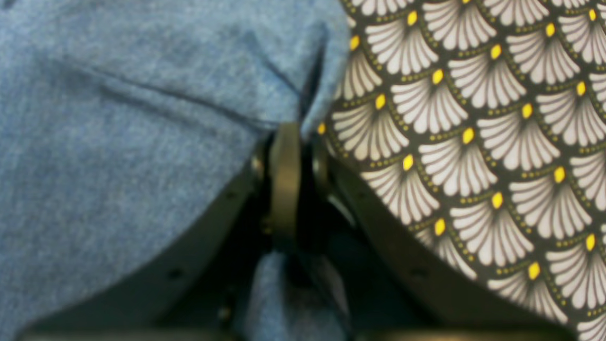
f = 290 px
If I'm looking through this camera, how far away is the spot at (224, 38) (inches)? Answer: Somewhere near 4.6in.
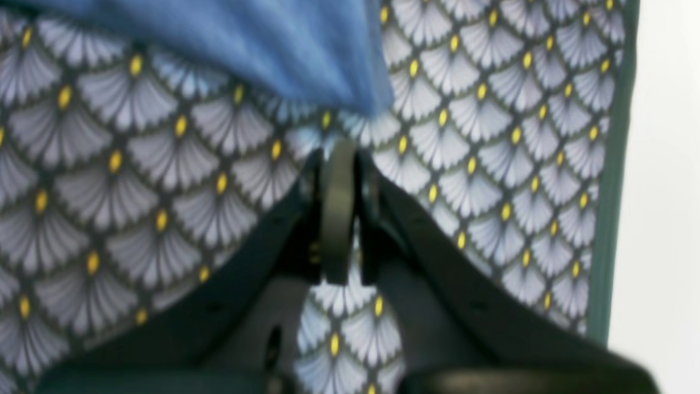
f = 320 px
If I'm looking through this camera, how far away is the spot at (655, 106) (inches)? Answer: Somewhere near 7.8in.
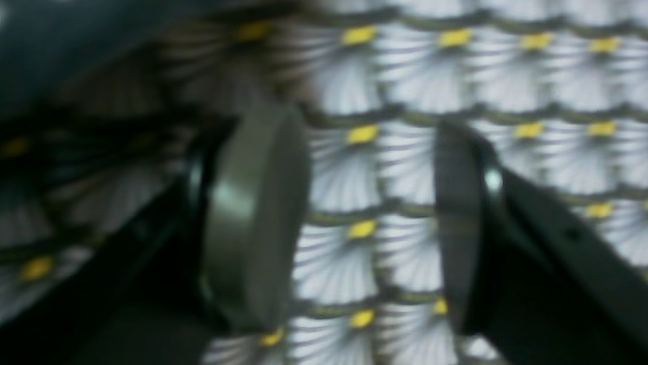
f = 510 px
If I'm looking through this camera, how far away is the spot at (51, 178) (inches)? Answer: Somewhere near 4.9in.
